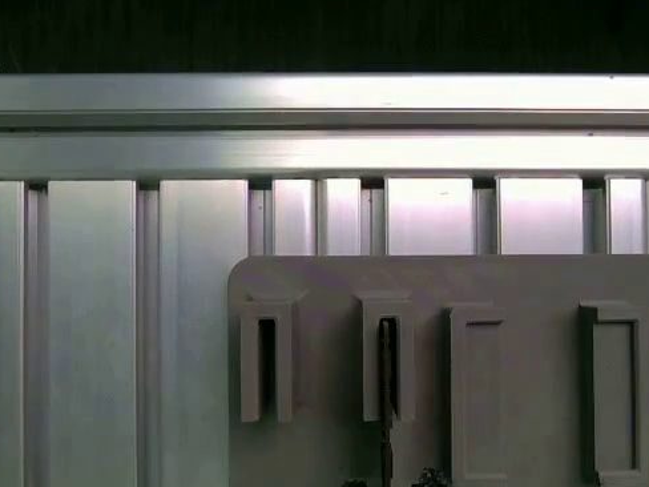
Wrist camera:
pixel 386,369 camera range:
6.1 inches
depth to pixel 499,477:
6.4 inches
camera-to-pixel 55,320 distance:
7.3 inches
